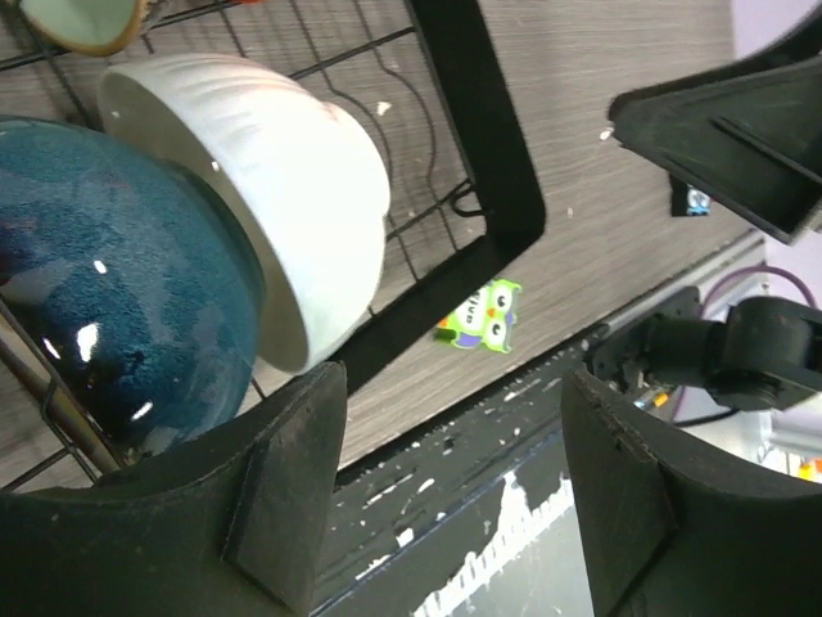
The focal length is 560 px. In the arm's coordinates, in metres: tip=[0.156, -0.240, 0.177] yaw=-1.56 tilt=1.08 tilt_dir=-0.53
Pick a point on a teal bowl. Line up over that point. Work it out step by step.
Teal bowl: pixel (103, 243)
Where the gripper would land: (224, 345)
Error right in the image ≈ -0.075 m
Error up in the image ≈ 0.034 m
Image right, in the arm's axes = (cos(yaw), sin(yaw)) = (cos(-1.56), sin(-1.56)) = (0.011, -1.000)
Image up, in the arm's axes = (-sin(yaw), cos(yaw)) = (1.000, 0.011)
Move = error right × image right + error up × image up = -0.075 × (0.011, -1.000) + 0.034 × (1.000, 0.011) = (0.033, 0.075) m
Goal = tip + move = (0.156, -0.240) + (0.033, 0.075) = (0.189, -0.165) m
Length of the move = √(0.033² + 0.075²) = 0.082 m
Lined up before the move (within 0.02 m)? 0.082 ≥ 0.02, so no
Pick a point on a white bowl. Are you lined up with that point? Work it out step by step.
White bowl: pixel (202, 108)
Where the gripper would land: (224, 345)
Error right in the image ≈ -0.050 m
Error up in the image ≈ 0.071 m
Image right, in the arm's axes = (cos(yaw), sin(yaw)) = (cos(-1.56), sin(-1.56)) = (0.011, -1.000)
Image up, in the arm's axes = (-sin(yaw), cos(yaw)) = (1.000, 0.011)
Move = error right × image right + error up × image up = -0.050 × (0.011, -1.000) + 0.071 × (1.000, 0.011) = (0.070, 0.051) m
Goal = tip + move = (0.156, -0.240) + (0.070, 0.051) = (0.226, -0.189) m
Length of the move = √(0.070² + 0.051²) = 0.087 m
Lined up (within 0.02 m)? 0.087 ≥ 0.02, so no
